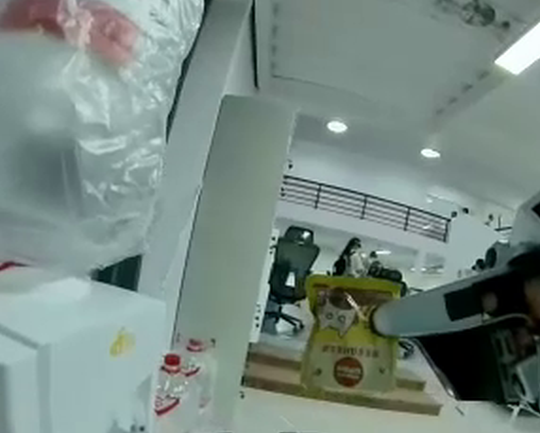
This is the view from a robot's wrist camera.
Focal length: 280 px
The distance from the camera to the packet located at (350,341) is 0.20 meters.
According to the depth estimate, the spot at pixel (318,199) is 6.31 meters from the camera.
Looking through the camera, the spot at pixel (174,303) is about 1.50 meters away.
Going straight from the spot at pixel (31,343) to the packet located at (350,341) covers 0.23 meters.
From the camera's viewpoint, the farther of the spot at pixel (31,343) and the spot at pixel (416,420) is the spot at pixel (416,420).
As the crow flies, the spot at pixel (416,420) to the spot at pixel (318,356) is 2.88 meters.
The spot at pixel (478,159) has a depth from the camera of 3.68 meters.
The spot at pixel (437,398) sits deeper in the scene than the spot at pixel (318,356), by 2.15 meters.
